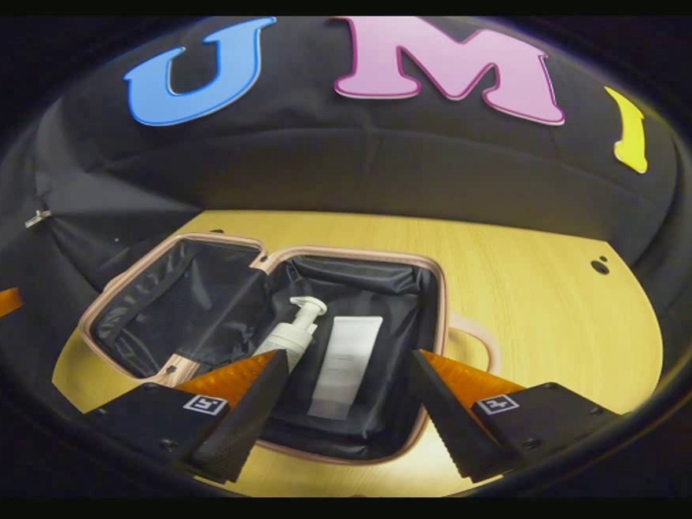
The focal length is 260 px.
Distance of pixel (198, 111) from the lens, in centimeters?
About 30.6 cm.
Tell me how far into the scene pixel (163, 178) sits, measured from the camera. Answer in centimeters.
About 47.1 cm.
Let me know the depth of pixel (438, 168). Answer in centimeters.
About 38.9 cm.
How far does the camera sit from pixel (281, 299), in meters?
About 0.343 m.
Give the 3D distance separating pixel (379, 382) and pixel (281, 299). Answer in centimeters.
About 18.7 cm.
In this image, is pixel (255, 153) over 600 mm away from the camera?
No.
